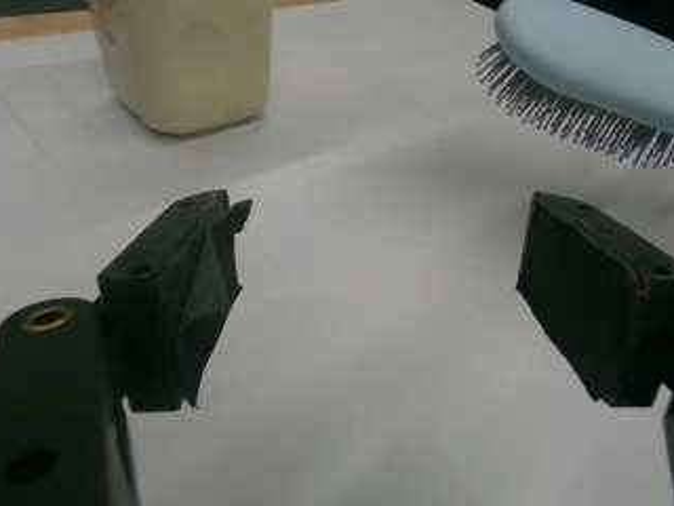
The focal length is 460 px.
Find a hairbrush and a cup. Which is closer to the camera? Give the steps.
Hairbrush: at (624, 72), depth ≈ 19.8 cm
Cup: at (186, 57), depth ≈ 23.4 cm
Compare the depths: 19.8 < 23.4
Answer: hairbrush
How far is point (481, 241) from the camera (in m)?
0.246
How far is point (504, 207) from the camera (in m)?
0.272
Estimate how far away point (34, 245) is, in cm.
19.7
